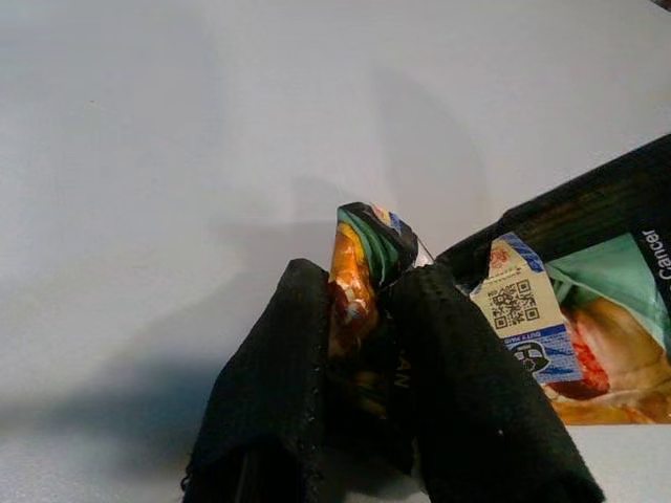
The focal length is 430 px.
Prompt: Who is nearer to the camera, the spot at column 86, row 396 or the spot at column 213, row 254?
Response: the spot at column 86, row 396

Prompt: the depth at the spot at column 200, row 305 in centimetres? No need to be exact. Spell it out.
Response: eleven centimetres

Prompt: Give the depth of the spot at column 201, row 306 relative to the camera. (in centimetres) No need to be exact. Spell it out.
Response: eleven centimetres

